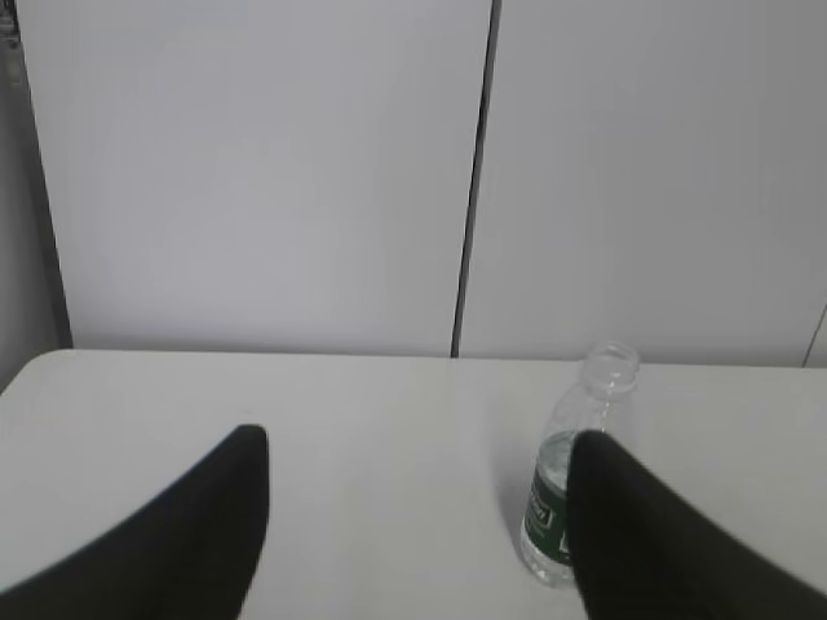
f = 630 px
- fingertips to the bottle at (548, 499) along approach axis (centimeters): 22
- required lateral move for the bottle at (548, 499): right
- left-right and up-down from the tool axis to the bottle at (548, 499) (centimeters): right: 8 / down: 19
